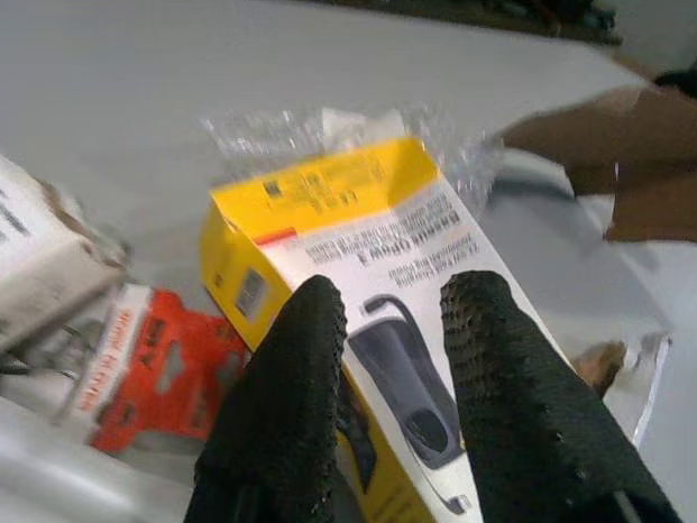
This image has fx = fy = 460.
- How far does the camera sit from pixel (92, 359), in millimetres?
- From the viewpoint of this photo, pixel (92, 359) is 171 mm away.
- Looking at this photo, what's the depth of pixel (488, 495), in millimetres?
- In camera coordinates, pixel (488, 495) has a depth of 65 mm.
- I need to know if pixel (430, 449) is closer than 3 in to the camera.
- no
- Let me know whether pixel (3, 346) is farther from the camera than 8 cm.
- yes
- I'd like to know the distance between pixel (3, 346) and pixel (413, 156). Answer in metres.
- The segment joining pixel (3, 346) and pixel (413, 156) has a length of 0.181 m.
